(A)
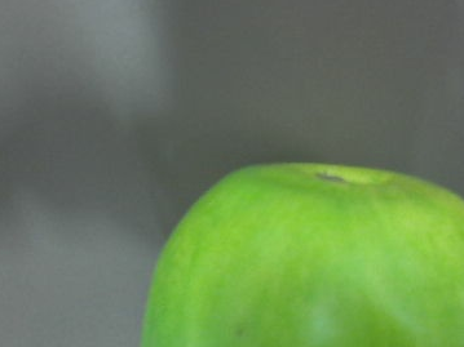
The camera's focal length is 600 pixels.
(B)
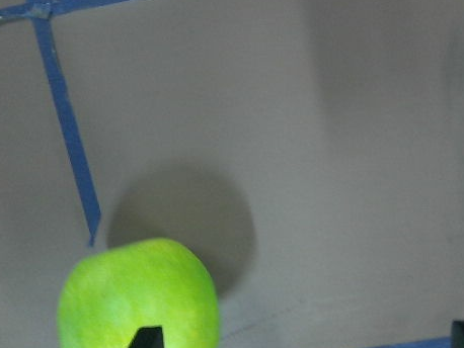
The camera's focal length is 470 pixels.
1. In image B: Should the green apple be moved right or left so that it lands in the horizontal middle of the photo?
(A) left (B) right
(B)
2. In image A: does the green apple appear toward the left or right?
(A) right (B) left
(A)
